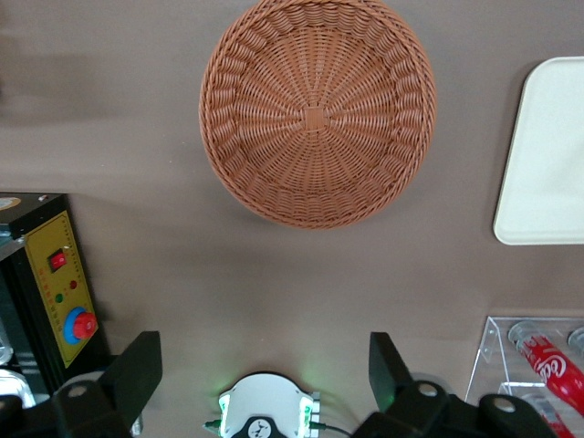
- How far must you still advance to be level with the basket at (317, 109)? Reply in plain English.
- Depth-wise, along the approach, the basket at (317, 109) lies in front of the fingers by 343 millimeters.
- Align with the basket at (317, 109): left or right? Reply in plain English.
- Horizontally, the basket at (317, 109) is offset from the gripper to the right.
